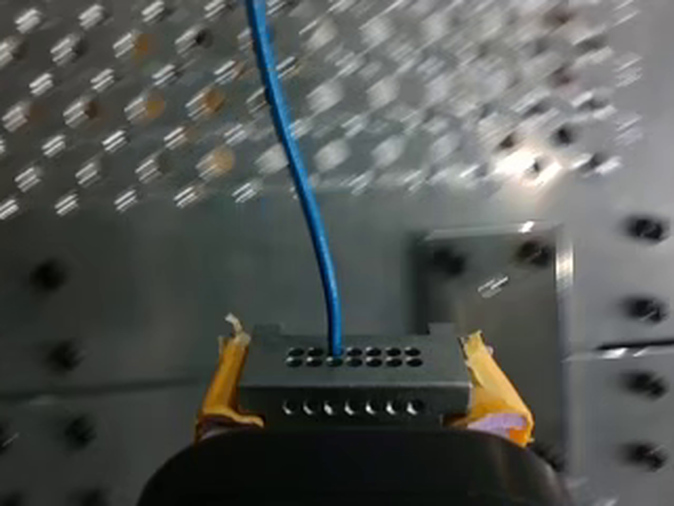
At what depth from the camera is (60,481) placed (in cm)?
23.7

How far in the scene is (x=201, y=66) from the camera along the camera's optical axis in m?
0.211

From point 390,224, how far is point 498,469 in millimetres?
150

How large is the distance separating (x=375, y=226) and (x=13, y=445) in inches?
6.10

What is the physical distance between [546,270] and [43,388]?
0.609ft

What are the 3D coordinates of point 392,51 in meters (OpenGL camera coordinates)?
(0.019, 0.067, -0.212)

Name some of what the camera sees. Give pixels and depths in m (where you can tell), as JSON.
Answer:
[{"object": "black connector", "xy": [359, 386], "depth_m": 0.111}, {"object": "perforated table", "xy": [53, 127], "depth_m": 0.212}, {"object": "blue cable", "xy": [310, 211]}]

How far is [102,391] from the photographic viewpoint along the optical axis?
0.756 ft

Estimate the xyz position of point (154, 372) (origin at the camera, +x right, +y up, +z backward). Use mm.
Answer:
(-66, -43, -230)

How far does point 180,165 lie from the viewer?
21.6 centimetres

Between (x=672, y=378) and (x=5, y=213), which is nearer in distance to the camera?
(x=5, y=213)

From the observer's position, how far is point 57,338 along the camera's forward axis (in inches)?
8.91

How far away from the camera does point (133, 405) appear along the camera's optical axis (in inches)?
9.14

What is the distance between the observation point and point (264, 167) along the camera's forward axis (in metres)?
0.218

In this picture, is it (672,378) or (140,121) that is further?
(672,378)

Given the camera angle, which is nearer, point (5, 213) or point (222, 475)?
point (222, 475)

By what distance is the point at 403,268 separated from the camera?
0.226 meters

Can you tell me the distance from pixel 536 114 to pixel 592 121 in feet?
0.066
